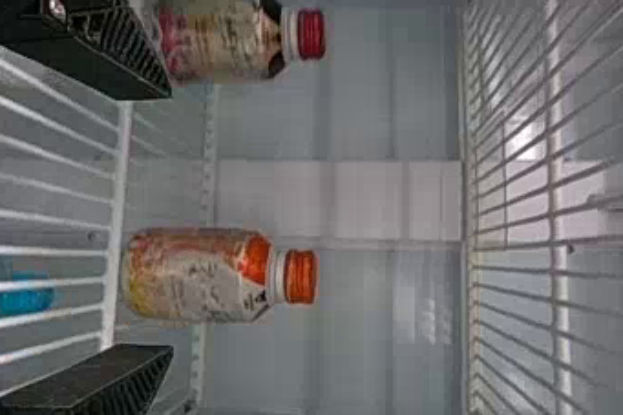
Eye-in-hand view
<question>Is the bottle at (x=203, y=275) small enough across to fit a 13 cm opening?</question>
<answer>Yep.</answer>
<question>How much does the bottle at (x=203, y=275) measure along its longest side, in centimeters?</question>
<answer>13</answer>
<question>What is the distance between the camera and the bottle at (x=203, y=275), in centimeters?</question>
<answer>25</answer>
